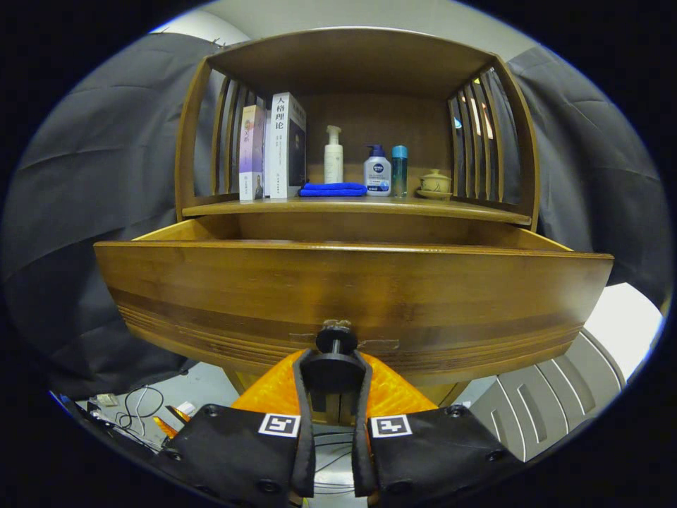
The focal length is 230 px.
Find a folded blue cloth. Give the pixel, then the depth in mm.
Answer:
[333, 189], 439 mm

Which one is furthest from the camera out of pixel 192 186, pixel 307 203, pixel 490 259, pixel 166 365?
pixel 166 365

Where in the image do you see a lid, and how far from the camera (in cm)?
[436, 175], 46.9 cm

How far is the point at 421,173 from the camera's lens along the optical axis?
54.7 cm

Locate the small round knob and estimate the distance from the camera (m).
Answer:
[336, 339], 0.137 m

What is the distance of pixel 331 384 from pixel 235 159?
19.76 inches

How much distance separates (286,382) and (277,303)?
6.4cm

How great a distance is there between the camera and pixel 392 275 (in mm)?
135

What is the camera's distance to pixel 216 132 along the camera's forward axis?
345 millimetres

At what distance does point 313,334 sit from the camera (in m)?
0.152

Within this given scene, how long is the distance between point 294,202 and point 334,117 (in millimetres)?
427

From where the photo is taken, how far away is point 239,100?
0.386 metres

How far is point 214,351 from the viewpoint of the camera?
164 mm

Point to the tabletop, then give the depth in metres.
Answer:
(481, 209), 0.272 metres

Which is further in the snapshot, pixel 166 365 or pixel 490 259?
pixel 166 365

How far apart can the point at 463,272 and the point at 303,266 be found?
0.100 meters

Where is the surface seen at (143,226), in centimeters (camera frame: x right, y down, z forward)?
(-69.4, -12.2, 59.8)

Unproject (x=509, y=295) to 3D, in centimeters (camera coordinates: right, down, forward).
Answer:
(12.7, 3.4, 13.4)

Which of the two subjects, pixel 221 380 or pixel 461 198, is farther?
pixel 221 380

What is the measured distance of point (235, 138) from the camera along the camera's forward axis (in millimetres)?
423

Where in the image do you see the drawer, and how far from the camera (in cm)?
(347, 290), 14.0 cm

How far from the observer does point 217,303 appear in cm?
15.1
